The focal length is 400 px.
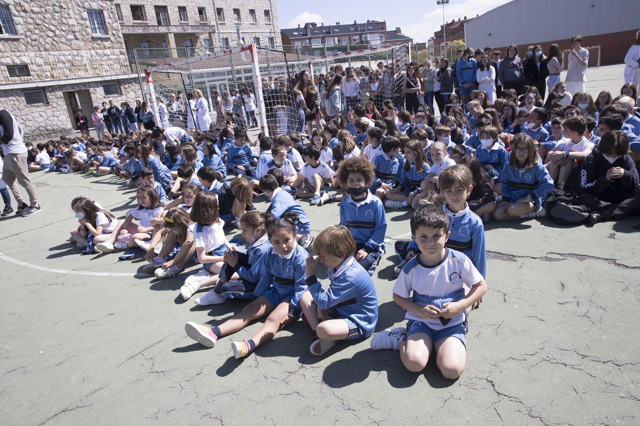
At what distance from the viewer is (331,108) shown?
13.4m

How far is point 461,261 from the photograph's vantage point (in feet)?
9.41

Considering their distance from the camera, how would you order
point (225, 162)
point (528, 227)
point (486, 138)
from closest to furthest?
point (528, 227), point (486, 138), point (225, 162)

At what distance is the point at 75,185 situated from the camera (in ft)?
38.8

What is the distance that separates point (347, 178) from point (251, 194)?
1.91 meters

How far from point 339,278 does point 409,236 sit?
2.42m

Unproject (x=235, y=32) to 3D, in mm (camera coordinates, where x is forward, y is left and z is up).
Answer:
(42062, 8883, 19009)

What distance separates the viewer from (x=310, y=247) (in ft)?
16.3

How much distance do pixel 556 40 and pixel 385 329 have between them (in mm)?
35538

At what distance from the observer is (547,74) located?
34.5ft

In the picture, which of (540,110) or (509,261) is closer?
(509,261)

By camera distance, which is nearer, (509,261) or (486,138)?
(509,261)

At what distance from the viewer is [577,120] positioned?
5.49 meters

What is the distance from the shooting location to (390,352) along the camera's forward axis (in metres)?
3.12

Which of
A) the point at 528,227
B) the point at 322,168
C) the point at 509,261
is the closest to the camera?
the point at 509,261

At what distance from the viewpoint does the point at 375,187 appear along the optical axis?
22.2ft

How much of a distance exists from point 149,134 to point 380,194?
890cm

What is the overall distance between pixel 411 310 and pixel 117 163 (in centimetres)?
1228

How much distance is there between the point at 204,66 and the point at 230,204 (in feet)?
48.9

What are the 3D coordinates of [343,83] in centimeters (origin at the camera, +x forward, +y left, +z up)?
(1431, -84, 462)

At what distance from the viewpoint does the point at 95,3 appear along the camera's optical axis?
2658 cm

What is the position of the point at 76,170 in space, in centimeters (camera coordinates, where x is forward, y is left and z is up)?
(1420, 863, 150)

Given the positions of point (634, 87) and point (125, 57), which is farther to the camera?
point (125, 57)
